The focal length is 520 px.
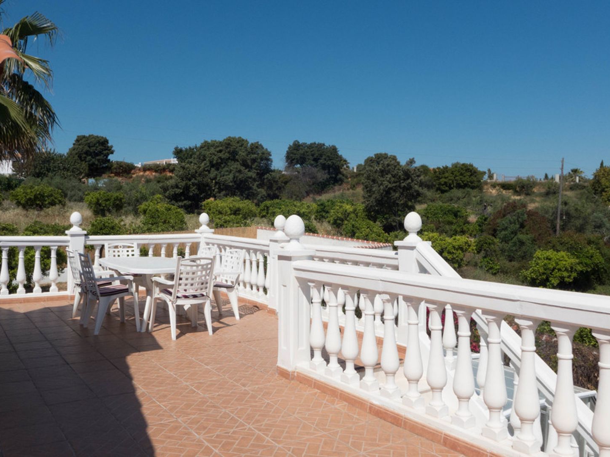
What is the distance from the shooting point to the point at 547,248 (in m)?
26.1

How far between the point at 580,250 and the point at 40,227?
2334cm

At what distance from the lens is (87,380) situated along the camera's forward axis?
12.9ft

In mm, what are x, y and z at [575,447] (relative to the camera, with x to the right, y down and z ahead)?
(1281, 1036, 2463)

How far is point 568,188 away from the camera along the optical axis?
4373 centimetres

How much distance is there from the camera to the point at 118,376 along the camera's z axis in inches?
158

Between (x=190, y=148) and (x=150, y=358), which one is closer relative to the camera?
(x=150, y=358)

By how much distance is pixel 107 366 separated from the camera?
4.29 m

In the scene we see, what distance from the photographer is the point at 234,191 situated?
37.7 m

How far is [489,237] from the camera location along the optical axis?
1101 inches

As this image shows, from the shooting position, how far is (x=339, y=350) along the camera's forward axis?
353 centimetres

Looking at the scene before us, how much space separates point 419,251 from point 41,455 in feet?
10.3

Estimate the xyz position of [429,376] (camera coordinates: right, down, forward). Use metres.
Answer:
(0.67, 0.79, 2.78)

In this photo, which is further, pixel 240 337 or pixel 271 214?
pixel 271 214

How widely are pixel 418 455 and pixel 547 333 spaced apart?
34.6 ft

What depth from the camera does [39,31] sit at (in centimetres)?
881

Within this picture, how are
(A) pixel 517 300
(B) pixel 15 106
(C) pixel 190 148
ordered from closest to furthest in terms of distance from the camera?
(A) pixel 517 300 → (B) pixel 15 106 → (C) pixel 190 148

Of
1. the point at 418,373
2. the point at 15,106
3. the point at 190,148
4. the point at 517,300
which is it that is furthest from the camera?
the point at 190,148

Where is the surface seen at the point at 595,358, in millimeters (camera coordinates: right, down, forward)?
(5552, 2490, 9963)

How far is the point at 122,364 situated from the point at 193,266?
1276mm

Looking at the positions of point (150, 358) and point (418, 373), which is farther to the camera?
point (150, 358)

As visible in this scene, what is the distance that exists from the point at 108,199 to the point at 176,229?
6.31m

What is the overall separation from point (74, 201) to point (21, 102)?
2184 cm
